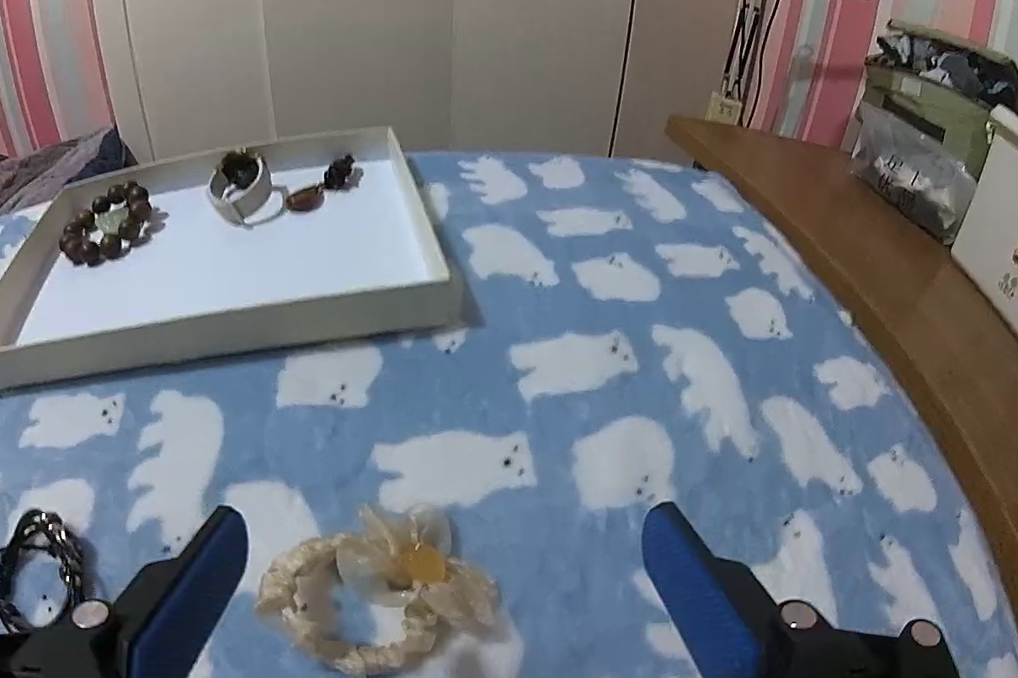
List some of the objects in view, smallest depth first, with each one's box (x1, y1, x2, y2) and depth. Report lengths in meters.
white ring-shaped band: [207, 154, 287, 228]; 0.361 m
brown bead bracelet: [59, 181, 153, 267]; 0.375 m

